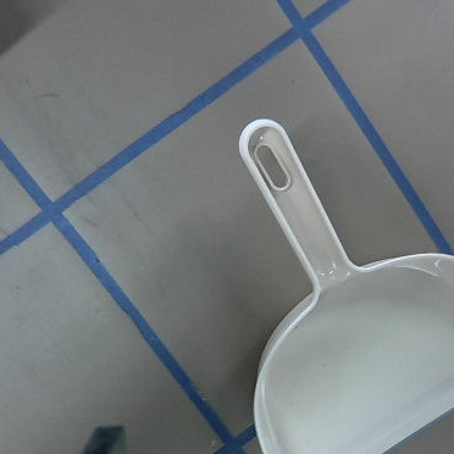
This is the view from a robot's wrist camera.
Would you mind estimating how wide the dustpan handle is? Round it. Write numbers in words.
four centimetres
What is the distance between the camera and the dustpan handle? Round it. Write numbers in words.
forty-five centimetres
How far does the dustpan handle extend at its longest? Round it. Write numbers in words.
fourteen centimetres
